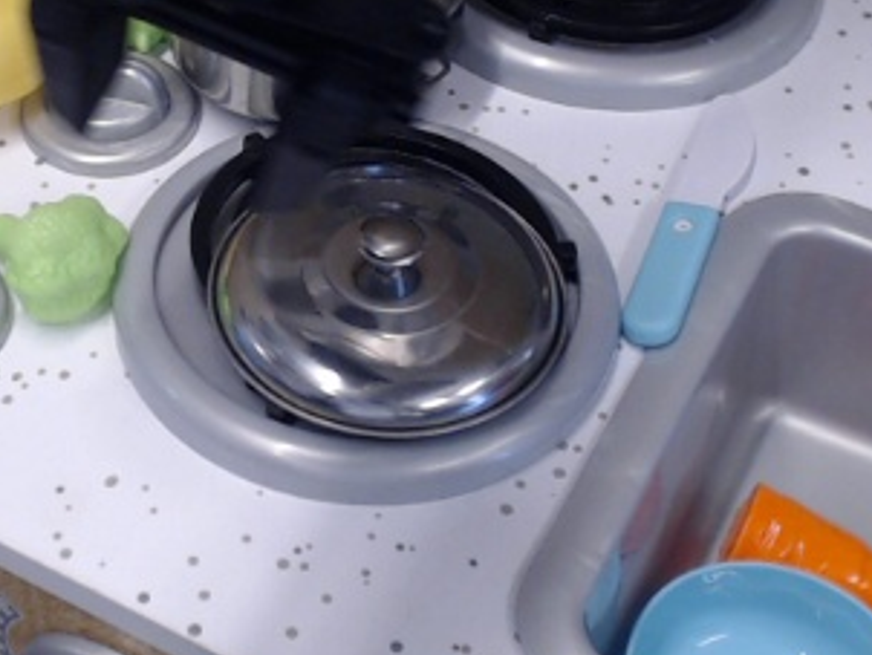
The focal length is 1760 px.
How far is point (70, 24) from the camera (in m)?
0.37
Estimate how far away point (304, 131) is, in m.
0.37
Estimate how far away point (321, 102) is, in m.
0.36
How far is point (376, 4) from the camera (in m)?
0.35
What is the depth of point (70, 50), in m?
0.38
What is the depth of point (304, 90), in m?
0.36
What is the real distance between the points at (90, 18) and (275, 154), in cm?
5.0
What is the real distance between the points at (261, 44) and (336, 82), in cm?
2.0
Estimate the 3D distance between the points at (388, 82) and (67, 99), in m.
0.08
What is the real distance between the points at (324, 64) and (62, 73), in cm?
6.3
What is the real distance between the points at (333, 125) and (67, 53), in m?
0.06
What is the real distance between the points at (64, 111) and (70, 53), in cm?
2.3
